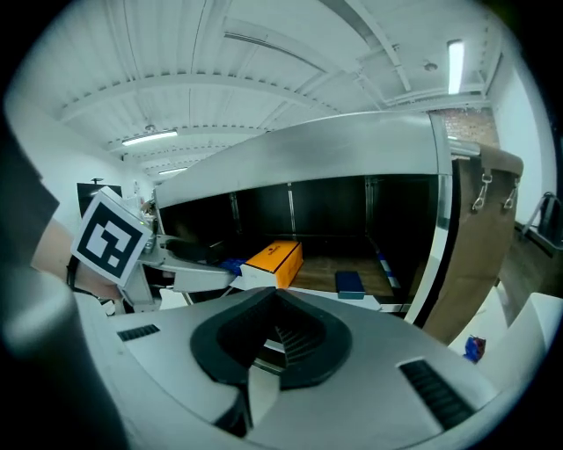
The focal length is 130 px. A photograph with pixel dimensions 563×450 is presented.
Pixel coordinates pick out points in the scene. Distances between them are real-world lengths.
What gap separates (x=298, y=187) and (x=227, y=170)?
0.45m

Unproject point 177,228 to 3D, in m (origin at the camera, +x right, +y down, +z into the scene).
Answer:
(-0.414, 0.020, 0.463)

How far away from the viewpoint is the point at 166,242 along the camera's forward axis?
17.7 cm

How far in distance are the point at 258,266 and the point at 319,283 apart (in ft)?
0.50

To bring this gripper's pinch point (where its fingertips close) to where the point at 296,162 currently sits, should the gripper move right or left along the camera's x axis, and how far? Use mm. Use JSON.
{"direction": "right", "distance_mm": 30}

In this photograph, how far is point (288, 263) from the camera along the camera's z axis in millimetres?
291

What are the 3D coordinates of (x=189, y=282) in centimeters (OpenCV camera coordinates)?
(-10.2, 6.7, 12.7)

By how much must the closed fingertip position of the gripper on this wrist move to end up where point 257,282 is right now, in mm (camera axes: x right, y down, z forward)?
(-40, 74, 166)

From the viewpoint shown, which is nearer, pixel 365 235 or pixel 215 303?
pixel 215 303

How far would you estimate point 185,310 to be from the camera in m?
0.06

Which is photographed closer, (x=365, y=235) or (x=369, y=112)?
(x=369, y=112)

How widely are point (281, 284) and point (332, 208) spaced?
44.0 cm

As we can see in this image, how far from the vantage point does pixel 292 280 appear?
318mm

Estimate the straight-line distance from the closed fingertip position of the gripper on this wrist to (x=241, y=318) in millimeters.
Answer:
41

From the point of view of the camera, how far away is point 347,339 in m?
0.05

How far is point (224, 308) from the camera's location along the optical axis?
0.07m

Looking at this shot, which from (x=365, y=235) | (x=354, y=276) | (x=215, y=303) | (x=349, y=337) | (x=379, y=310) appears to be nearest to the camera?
(x=349, y=337)

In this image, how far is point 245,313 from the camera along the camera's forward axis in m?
0.07

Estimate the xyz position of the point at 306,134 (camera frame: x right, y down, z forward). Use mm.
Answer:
(35, -116, 151)

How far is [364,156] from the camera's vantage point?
135 millimetres

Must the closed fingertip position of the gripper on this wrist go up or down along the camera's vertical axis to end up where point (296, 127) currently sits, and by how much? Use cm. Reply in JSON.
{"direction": "up", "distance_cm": 18.1}

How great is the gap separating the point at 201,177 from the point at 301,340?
294mm

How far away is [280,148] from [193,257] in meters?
0.24

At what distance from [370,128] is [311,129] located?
0.242 ft

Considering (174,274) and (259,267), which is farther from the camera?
(259,267)

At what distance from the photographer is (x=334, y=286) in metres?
0.28

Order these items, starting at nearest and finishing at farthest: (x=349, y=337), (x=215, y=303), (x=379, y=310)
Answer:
(x=349, y=337)
(x=215, y=303)
(x=379, y=310)
